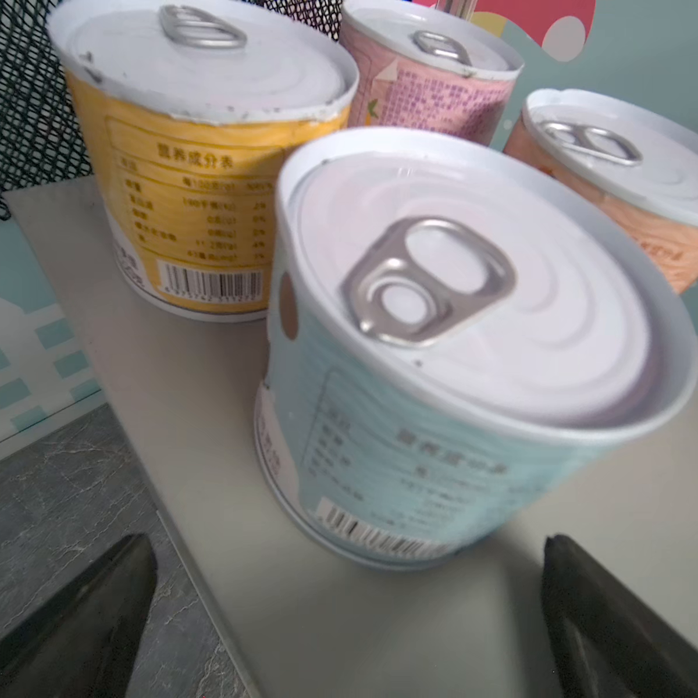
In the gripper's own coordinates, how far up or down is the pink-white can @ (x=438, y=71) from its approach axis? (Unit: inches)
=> 4.1 in up
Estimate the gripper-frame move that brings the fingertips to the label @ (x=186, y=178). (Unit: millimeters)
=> 35 mm left, 78 mm up, 36 mm forward
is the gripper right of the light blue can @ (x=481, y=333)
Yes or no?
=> No
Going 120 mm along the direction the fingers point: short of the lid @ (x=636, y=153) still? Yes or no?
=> No
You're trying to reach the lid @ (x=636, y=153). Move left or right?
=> Right
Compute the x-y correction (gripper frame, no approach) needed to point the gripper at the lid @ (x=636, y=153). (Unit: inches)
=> 3.6 in right, 3.2 in up
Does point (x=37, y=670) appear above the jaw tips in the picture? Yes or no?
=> No
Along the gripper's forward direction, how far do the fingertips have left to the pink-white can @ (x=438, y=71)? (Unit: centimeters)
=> 9.5 cm
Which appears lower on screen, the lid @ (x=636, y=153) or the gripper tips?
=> The gripper tips
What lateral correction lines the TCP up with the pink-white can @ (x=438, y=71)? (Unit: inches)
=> 1.4 in right
